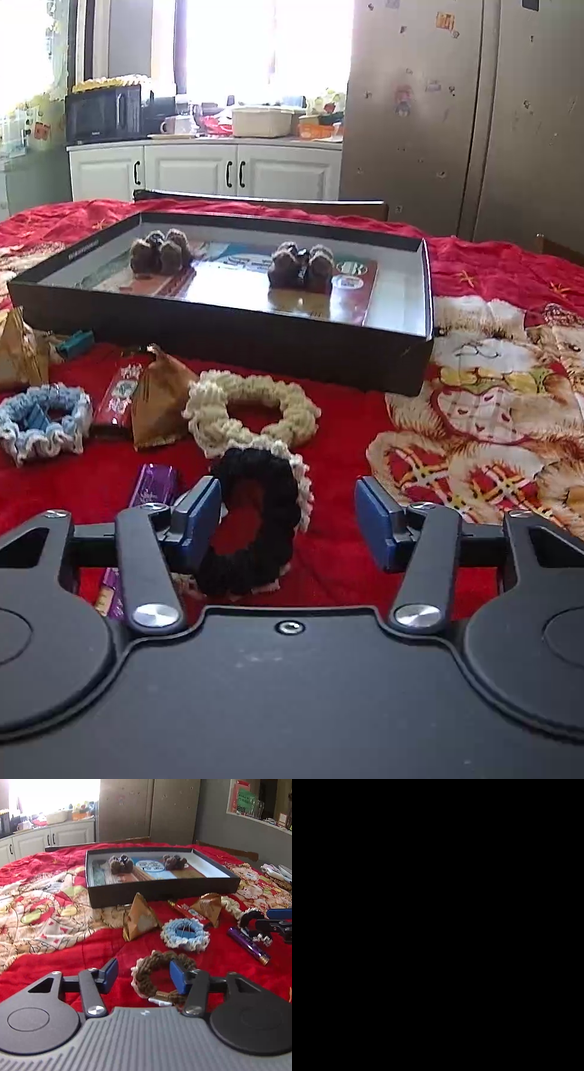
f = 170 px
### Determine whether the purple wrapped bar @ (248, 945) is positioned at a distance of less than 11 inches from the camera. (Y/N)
Y.

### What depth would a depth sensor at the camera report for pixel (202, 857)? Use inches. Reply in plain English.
Looks like 17.5 inches.

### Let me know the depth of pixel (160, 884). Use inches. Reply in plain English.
10.6 inches.

